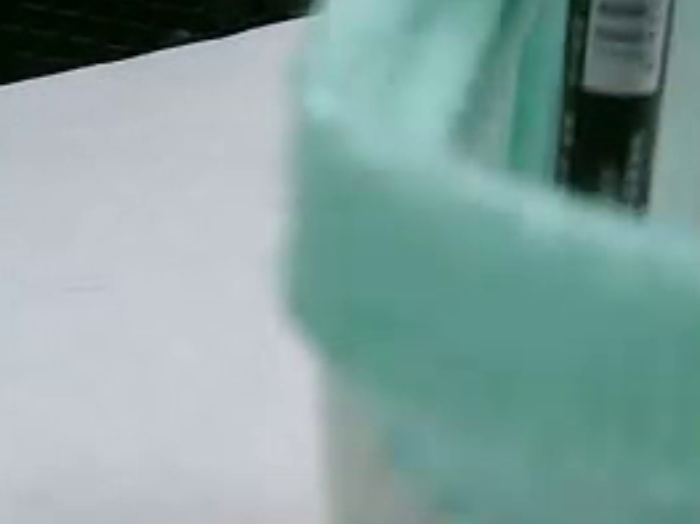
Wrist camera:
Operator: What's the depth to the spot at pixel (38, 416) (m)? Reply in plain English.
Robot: In this image, the depth of the spot at pixel (38, 416) is roughly 0.341 metres.
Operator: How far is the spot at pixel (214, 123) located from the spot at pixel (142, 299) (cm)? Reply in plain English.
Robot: The vector from the spot at pixel (214, 123) to the spot at pixel (142, 299) has a length of 9.4 centimetres.
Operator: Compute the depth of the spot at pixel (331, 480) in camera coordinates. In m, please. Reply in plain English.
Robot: From the viewpoint of this photo, the spot at pixel (331, 480) is 0.309 metres away.
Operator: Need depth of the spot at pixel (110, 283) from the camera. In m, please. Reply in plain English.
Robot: The spot at pixel (110, 283) has a depth from the camera of 0.382 metres.
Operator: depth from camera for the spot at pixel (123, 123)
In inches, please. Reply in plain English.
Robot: The distance between the lens and the spot at pixel (123, 123) is 17.8 inches.
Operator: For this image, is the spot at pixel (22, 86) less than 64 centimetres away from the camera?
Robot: Yes
